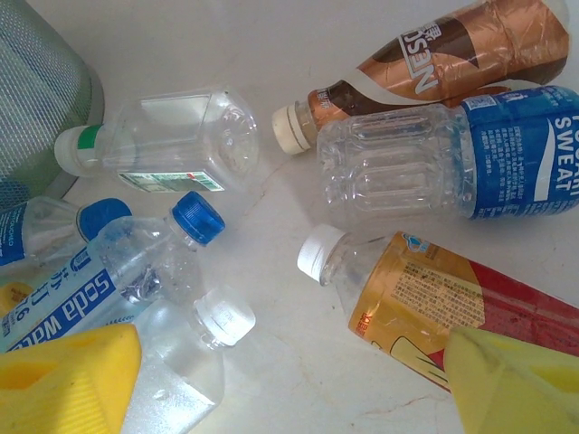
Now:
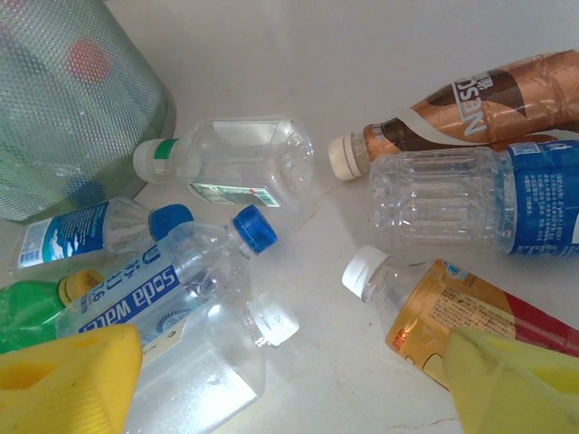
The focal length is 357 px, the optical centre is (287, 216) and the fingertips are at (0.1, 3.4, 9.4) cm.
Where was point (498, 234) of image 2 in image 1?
[459, 198]
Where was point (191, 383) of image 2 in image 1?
[136, 402]
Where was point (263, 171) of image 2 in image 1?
[199, 152]
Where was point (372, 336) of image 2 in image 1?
[336, 320]
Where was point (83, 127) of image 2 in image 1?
out of view
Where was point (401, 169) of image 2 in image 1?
[350, 136]
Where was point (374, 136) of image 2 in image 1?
[319, 103]
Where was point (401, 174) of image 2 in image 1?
[350, 142]
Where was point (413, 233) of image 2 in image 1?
[369, 206]
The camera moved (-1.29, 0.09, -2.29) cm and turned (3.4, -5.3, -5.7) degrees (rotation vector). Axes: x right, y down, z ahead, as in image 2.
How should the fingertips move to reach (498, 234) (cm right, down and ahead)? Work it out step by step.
In image 1: (459, 198)
Lens distortion: small
Corrected for the turn = (459, 198) rotated by (-3.4, 5.3, 5.7) degrees = (502, 239)
Disparity in y = 239 - 234 = 5 px, too small to triangulate
Depth by eye ≈ 18.4 cm
Right of the camera = (x - centre x) * depth / focal length = (498 - 287) * 18.4 / 357 = 10.9 cm
Down from the camera = (y - centre y) * depth / focal length = (234 - 216) * 18.4 / 357 = 0.9 cm
Offset = (right, down, depth) - fingertips = (10.9, 0.9, 18.4) - (0.1, 3.4, 9.4) = (10.8, -2.5, 9.0) cm
Would the fingertips close on that exact spot? no
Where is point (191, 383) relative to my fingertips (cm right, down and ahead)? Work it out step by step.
In image 1: (136, 402)
Lens distortion: small
Corrected for the turn = (136, 402) rotated by (-3.4, 5.3, 5.7) degrees = (151, 408)
Disparity in x = 151 - 191 = -40 px
Pixels from centre = 151 - 287 = -136 px
Depth = (focal length * move right - pixels from centre * move ahead) / disparity = (357 * (-1.29) - (-136) * (-2.29)) / (-40) = (-460.53 - 311.44) / (-40) = -771.97 / (-40) = 19.3 cm
Right of the camera = (x - centre x) * depth / focal length = (191 - 287) * 19.3 / 357 = -5.2 cm
Down from the camera = (y - centre y) * depth / focal length = (383 - 216) * 19.3 / 357 = 9.0 cm
Offset = (right, down, depth) - fingertips = (-5.2, 9.0, 19.3) - (0.1, 3.4, 9.4) = (-5.3, 5.6, 9.9) cm
Would the fingertips close on that exact spot? no
